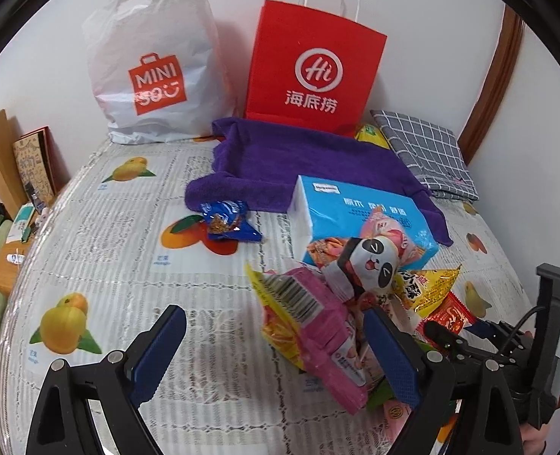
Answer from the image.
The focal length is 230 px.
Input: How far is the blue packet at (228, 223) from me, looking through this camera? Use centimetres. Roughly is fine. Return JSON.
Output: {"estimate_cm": 23}
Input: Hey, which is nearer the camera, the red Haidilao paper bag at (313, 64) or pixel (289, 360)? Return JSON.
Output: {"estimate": "pixel (289, 360)"}
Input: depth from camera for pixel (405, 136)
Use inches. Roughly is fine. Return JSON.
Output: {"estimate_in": 19}
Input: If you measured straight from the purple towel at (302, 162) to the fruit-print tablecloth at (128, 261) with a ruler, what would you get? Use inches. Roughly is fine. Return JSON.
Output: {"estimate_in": 12}
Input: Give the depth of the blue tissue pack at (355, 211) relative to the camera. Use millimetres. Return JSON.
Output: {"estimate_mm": 210}
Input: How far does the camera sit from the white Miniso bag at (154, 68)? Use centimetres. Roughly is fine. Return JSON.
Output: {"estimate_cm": 26}
